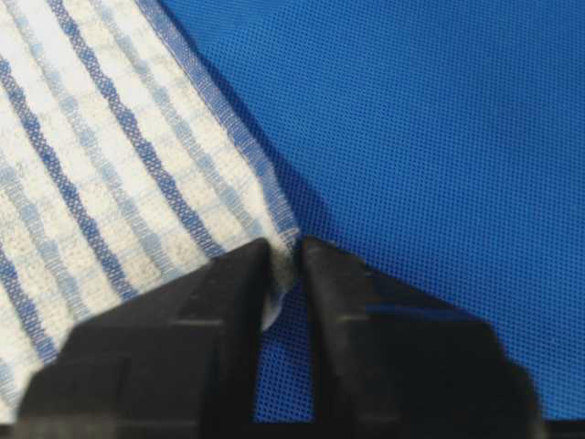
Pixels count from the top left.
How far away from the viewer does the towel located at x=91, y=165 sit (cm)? 17.7 cm.
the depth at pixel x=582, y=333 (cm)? 16.2 cm.
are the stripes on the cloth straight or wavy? the stripes are mostly straight lines.
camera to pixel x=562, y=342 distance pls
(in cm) 16.1 cm.
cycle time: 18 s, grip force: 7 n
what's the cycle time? 18 s
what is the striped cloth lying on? it's lying on a blue woven-looking surface.
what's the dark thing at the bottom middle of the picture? it looks like the black fingers of a gripper.
